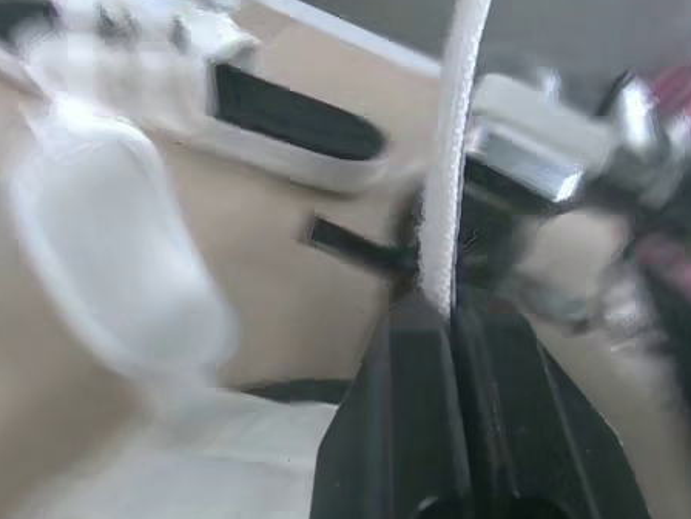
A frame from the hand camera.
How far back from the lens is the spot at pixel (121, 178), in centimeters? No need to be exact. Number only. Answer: 18
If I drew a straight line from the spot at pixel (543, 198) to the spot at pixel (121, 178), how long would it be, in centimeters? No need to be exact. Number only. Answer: 13
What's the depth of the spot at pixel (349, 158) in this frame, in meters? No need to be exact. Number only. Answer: 0.37
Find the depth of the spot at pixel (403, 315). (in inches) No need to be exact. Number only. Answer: 3
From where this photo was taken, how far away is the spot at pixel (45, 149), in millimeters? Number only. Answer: 164
